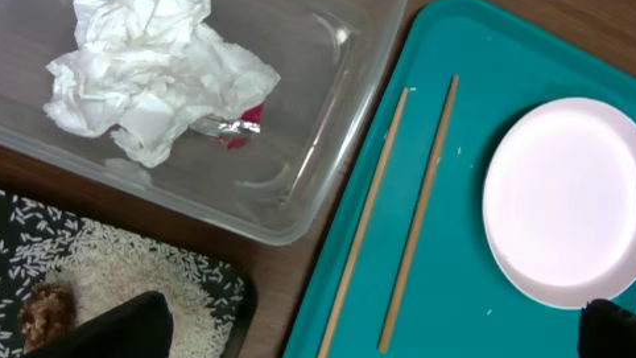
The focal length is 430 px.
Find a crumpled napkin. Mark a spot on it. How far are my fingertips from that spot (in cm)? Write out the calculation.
Where the fingertips would meet: pixel (373, 315), depth: about 9.5 cm
Crumpled napkin: pixel (151, 57), depth: about 27.2 cm
Forward = object depth - fingertip depth = 27.2 - 9.5 = 17.7 cm
Right of the fingertips: about -14.4 cm
Down from the fingertips: about -10.2 cm
Total distance = sqrt(forward^2 + right^2 + down^2) = sqrt(17.7^2 + (-14.4)^2 + (-10.2)^2) = 25.0 cm
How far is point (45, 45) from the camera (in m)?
0.30
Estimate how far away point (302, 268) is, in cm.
34.6
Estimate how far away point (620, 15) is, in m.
0.42
